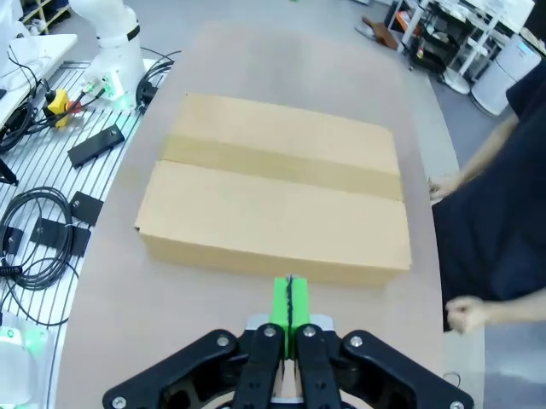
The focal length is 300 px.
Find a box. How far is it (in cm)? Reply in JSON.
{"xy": [268, 189], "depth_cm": 39.2}
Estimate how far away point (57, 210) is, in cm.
57.5
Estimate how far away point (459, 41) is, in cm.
212.4
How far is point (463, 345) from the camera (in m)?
1.314
